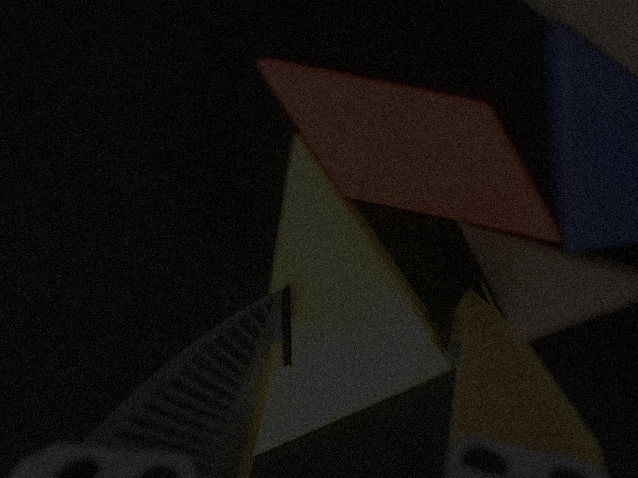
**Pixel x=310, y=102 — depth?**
10.1cm

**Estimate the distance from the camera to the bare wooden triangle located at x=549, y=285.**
11.0cm

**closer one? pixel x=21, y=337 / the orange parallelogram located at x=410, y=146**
The orange parallelogram located at x=410, y=146

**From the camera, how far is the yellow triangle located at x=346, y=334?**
12.1cm

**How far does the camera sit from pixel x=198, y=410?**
8.6cm

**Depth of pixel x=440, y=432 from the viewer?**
13.7cm

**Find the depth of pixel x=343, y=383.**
12.7cm

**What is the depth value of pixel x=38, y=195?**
12.3cm

